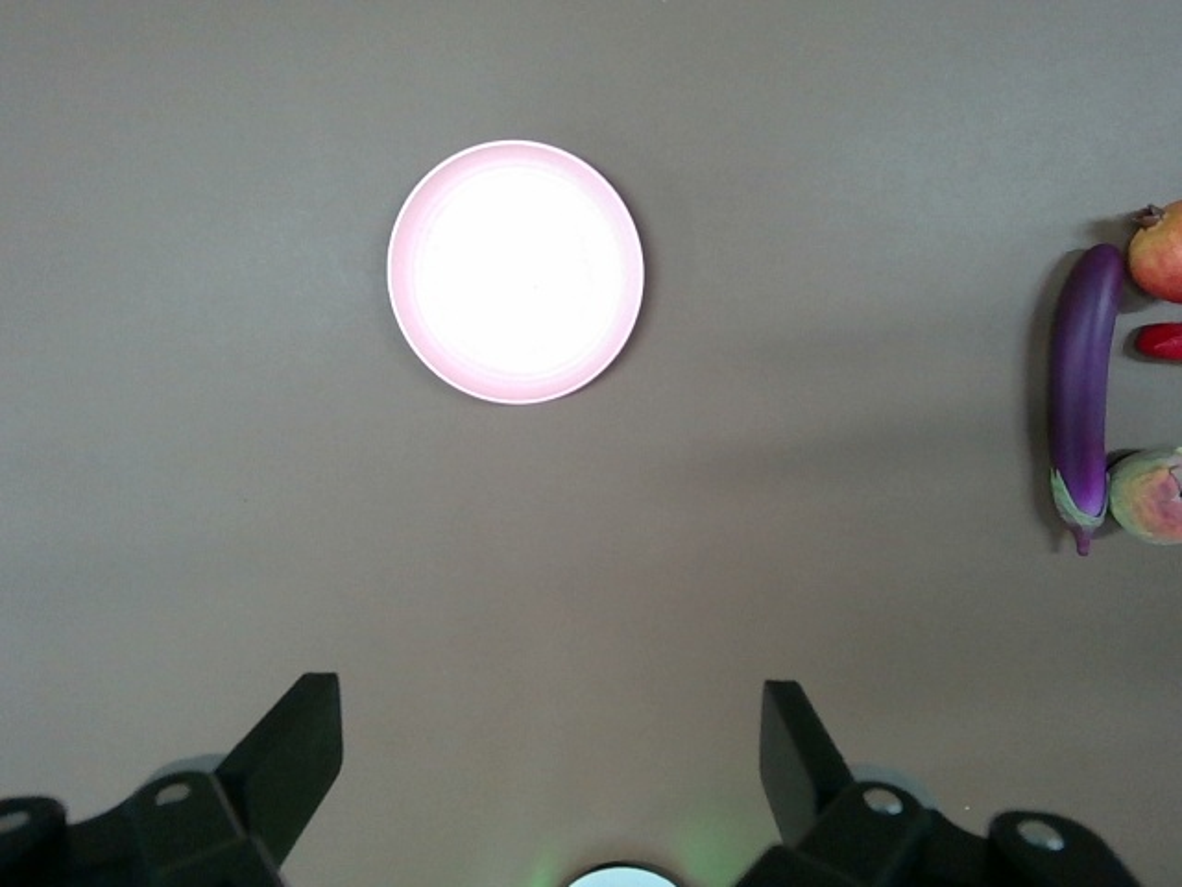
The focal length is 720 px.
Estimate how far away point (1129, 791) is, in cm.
67.1
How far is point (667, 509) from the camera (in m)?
0.614
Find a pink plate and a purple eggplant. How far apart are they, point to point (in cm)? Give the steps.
Pink plate: pixel (514, 272), depth: about 56.9 cm
Purple eggplant: pixel (1090, 300), depth: about 54.0 cm
Gap in the image plane: about 44.3 cm
Depth gap = 56.9 - 54.0 = 2.9 cm
Total distance = sqrt(gap in the image plane^2 + depth gap^2) = sqrt(44.3^2 + 2.9^2) = 44.4 cm
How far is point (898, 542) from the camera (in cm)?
62.0
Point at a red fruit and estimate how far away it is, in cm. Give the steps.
Position in the image: (1155, 248)
Edge pixels: (1155, 206), (1155, 296)
Size in pixels = 296 - 206 = 90 px
Physical size: about 6.6 cm
Distance from the camera = focal length * physical size / size in pixels = 720 * 6.6 / 90 = 52.8 cm
